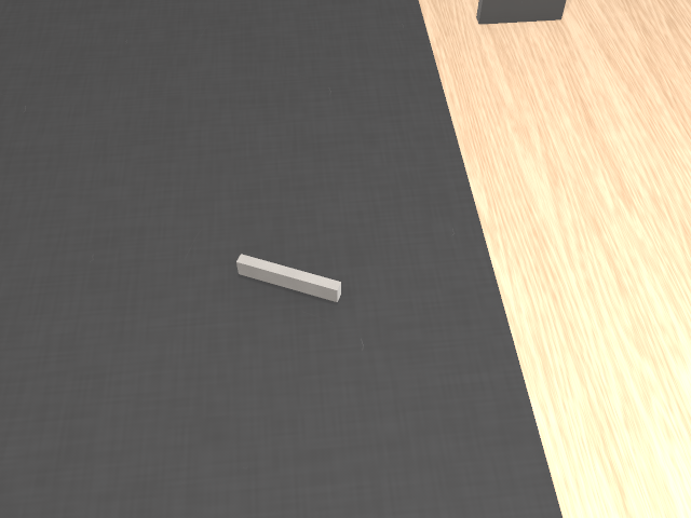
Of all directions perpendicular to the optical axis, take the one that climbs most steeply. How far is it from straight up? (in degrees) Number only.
51
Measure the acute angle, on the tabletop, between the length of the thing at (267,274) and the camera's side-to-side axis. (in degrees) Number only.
19
